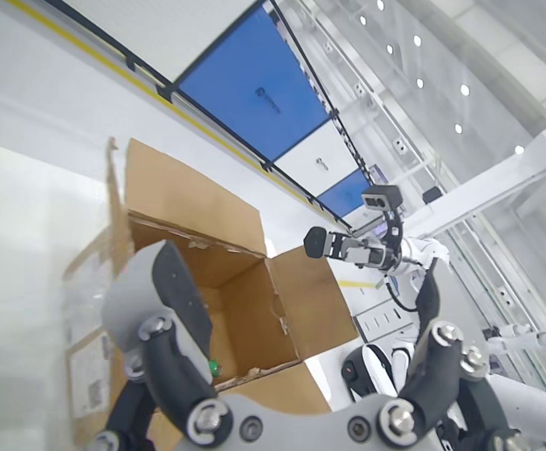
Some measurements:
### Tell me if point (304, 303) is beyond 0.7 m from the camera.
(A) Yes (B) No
(B) No

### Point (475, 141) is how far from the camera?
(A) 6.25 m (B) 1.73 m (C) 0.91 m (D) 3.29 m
(A) 6.25 m

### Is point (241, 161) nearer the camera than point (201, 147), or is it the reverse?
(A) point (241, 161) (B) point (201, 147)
(B) point (201, 147)

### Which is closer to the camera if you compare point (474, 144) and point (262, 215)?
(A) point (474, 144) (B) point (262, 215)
(B) point (262, 215)

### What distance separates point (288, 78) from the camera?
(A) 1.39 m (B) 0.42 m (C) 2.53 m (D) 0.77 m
(C) 2.53 m

